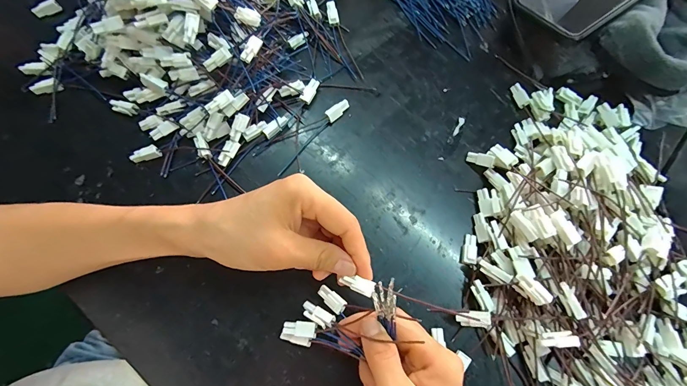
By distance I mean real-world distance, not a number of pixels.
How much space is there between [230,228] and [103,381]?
0.863 feet

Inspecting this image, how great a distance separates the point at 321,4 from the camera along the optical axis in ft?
1.201

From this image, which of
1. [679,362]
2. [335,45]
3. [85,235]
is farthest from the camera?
[335,45]

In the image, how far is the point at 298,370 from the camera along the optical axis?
0.261 metres

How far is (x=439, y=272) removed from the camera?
0.937 feet

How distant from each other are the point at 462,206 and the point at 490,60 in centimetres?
16.6

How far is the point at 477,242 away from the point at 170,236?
0.238 m

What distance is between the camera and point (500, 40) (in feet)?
1.187

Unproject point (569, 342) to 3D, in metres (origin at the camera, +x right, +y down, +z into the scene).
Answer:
(0.156, 0.103, 0.234)

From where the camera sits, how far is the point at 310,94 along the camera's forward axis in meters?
0.326

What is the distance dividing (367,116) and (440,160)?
0.267 ft

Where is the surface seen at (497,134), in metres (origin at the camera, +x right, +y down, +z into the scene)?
(0.148, -0.057, 0.327)

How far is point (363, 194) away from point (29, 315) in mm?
1367

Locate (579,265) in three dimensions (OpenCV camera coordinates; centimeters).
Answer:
(17.7, 5.4, 25.4)

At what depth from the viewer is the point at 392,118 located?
0.328m

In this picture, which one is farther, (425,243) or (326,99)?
(326,99)

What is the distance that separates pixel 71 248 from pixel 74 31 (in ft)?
0.801

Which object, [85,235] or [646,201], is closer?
[85,235]

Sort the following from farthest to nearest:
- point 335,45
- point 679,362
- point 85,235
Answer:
point 335,45 > point 679,362 > point 85,235

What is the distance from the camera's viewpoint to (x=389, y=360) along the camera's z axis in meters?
0.208

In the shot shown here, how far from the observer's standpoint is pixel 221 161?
0.999 ft

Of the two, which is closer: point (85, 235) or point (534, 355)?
point (85, 235)

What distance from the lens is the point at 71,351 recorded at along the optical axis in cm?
40.5
